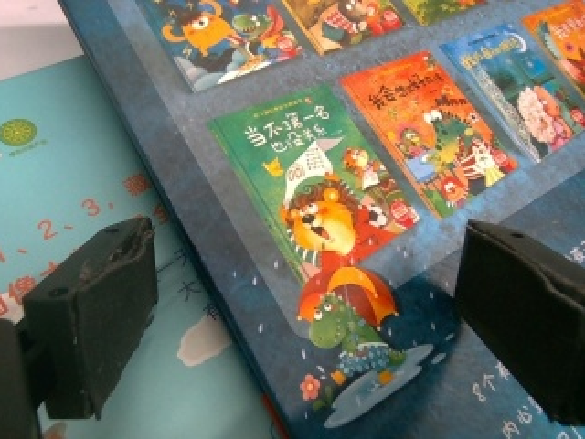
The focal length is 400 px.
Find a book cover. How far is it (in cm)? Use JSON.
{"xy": [501, 64], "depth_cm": 17.4}
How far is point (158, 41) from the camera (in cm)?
12.8
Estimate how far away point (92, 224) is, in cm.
13.5
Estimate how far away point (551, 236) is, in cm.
14.0
